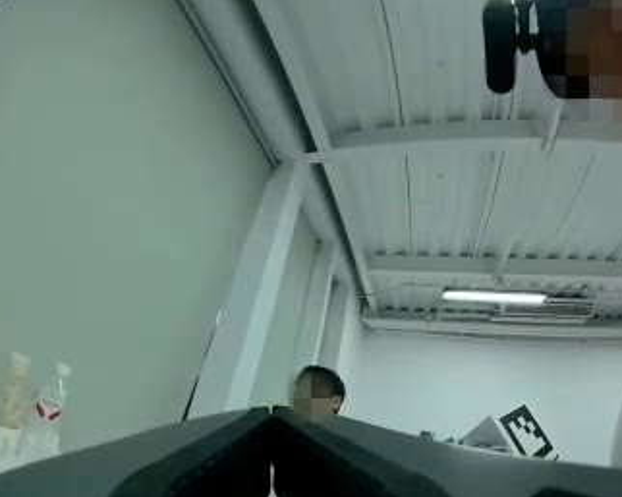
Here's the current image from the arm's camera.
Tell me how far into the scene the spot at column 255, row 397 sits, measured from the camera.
It's 1718 millimetres away.
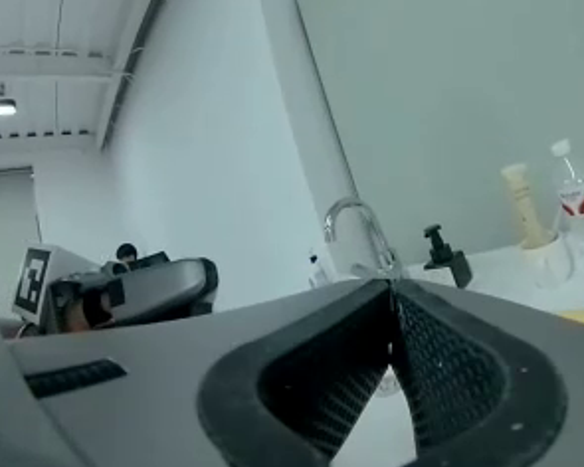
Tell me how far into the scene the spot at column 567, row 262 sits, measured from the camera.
It's 366 millimetres away.
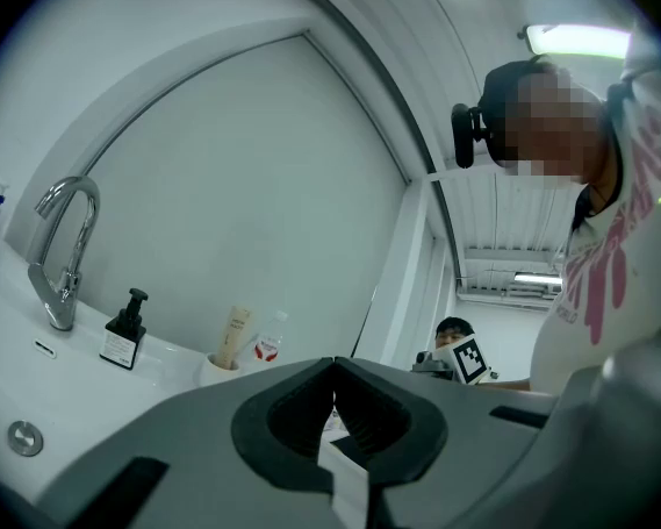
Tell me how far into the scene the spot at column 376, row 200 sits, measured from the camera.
It's 1229 millimetres away.
